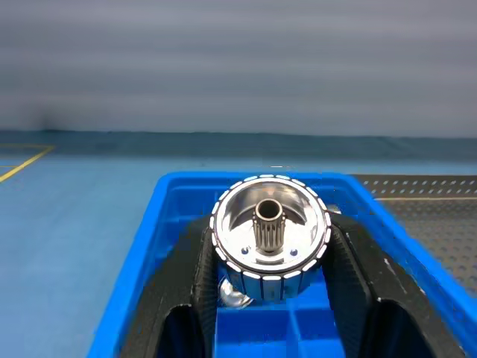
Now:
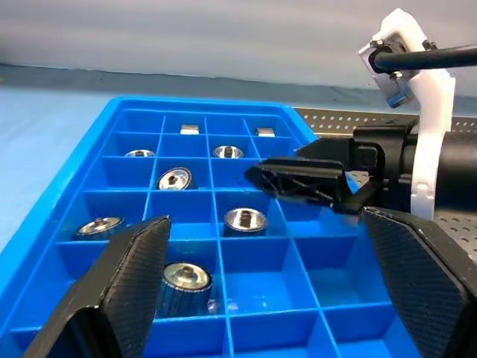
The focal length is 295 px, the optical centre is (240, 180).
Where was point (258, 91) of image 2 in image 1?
[304, 147]
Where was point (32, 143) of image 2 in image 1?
[80, 221]
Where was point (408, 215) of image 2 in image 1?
on the gripper
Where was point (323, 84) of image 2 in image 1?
[371, 135]
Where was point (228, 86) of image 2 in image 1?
[272, 142]
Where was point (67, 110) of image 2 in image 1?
[114, 178]
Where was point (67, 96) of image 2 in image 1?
[113, 162]
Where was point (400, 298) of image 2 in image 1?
on the gripper
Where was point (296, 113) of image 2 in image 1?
[364, 187]
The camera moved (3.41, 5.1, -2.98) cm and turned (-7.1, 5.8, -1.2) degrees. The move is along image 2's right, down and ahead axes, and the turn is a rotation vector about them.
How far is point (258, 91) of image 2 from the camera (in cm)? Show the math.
Same point in image 1: (304, 147)
Lens distortion: small
Without the rotation = (304, 147) rotated by (7.1, -5.8, 1.2) degrees = (275, 111)
Shift in y = 111 - 91 = 20 px
Pixels from centre = 111 - 180 = -69 px
Depth = (focal length * move down - pixels from centre * move ahead) / shift = (295 * 5.1 - (-69) * (-2.98)) / 20 = (1504.5 - 205.62) / 20 = 1298.88 / 20 = 64.9 cm
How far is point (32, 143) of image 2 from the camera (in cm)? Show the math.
Same point in image 1: (80, 221)
Lens distortion: small
Without the rotation = (80, 221) rotated by (7.1, -5.8, 1.2) degrees = (40, 182)
Shift in y = 182 - 143 = 39 px
Pixels from centre = 182 - 180 = 2 px
Depth = (focal length * move down - pixels from centre * move ahead) / shift = (295 * 5.1 - 2 * (-2.98)) / 39 = (1504.5 - (-5.96)) / 39 = 1510.46 / 39 = 38.7 cm
